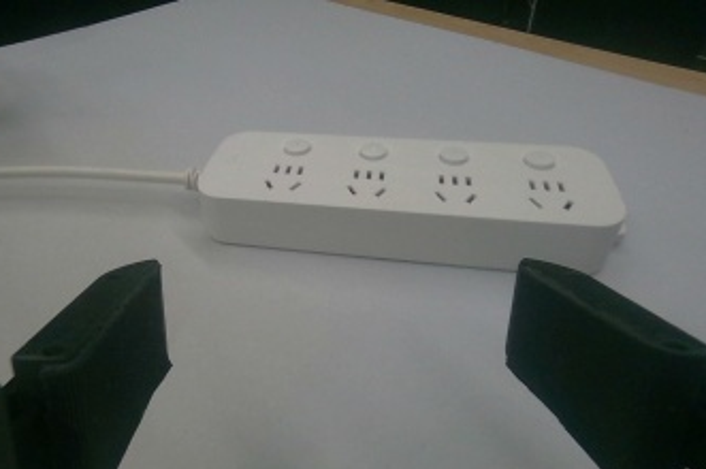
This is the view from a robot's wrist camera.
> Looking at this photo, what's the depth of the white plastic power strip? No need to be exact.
21 cm.
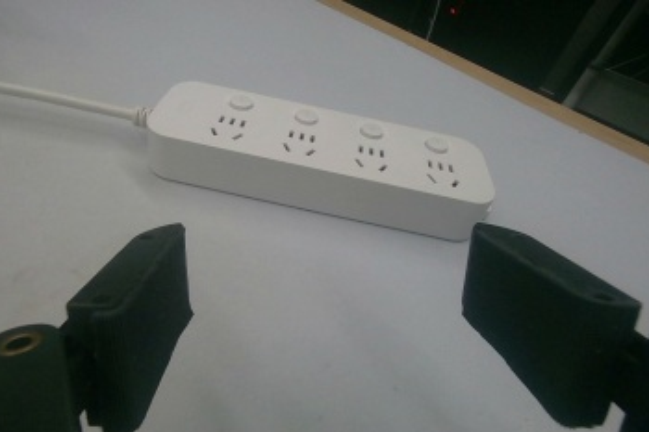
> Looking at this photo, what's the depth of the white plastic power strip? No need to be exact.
22 cm.
